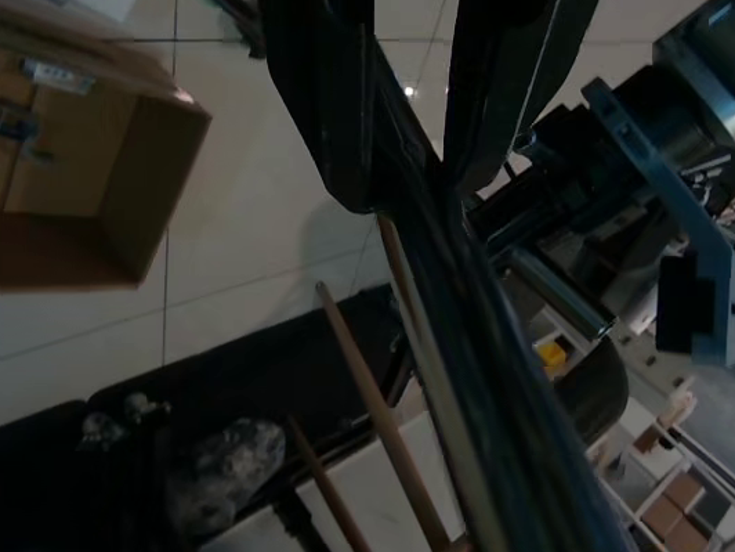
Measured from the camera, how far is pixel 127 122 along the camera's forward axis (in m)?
0.742

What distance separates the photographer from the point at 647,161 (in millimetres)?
192

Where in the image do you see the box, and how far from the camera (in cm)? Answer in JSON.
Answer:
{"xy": [37, 158], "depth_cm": 68.6}

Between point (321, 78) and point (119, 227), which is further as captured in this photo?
point (119, 227)

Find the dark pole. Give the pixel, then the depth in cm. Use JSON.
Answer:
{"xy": [466, 327], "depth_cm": 7.6}

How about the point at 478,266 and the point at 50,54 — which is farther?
the point at 50,54

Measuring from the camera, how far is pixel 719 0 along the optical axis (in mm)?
191

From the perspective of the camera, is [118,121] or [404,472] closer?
[118,121]

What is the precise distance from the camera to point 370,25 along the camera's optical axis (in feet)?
0.214

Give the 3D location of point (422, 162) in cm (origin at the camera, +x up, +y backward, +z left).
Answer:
(2.0, -9.5, -0.9)

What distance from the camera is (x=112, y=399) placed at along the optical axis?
107.0cm

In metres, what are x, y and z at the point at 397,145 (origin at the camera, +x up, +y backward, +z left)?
(0.023, -0.096, -0.005)

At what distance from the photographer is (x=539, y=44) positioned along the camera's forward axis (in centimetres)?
6.6

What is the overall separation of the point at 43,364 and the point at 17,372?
0.039m

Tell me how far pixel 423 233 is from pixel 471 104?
0.020 m

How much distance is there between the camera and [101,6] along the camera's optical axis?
24.81 inches

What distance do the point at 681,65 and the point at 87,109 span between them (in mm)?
704

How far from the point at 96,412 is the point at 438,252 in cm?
114.7

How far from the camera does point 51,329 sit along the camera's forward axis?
2.874 feet
